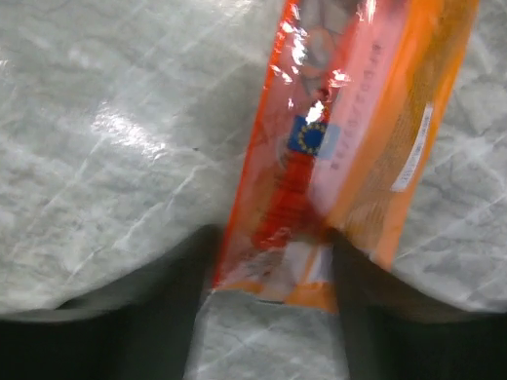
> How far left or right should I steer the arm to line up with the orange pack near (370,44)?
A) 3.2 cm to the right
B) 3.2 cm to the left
A
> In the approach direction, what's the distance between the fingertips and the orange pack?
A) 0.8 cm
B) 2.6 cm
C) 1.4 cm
B
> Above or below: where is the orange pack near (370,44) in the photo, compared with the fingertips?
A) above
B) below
A
